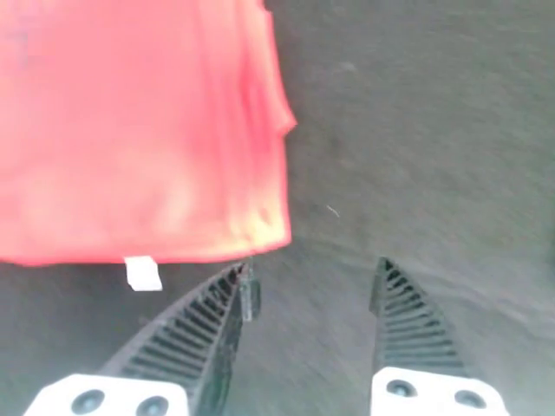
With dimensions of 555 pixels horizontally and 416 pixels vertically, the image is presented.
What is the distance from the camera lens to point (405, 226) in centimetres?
19.9

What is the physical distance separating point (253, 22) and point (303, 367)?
178 millimetres

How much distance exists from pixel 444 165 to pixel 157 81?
0.490 ft

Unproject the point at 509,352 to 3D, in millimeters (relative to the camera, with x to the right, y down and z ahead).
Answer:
(114, 75, 203)

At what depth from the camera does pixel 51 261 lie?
8.07 inches

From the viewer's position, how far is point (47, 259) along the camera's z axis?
20.4cm

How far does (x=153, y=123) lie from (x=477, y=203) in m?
0.167

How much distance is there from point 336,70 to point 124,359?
161 mm

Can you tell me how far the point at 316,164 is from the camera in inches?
7.80

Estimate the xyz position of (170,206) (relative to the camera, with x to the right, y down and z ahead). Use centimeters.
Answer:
(-6.1, -0.1, 19.9)

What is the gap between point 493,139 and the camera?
0.194 meters

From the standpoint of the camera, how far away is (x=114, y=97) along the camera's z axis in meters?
0.197

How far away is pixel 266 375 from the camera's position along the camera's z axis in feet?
0.684

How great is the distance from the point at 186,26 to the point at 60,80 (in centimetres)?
6.9

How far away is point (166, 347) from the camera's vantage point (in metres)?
0.087

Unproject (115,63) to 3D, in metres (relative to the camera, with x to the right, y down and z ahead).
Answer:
(-0.087, -0.072, 0.196)

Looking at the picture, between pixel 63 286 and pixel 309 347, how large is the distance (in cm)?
13.4

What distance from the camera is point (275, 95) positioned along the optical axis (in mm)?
195
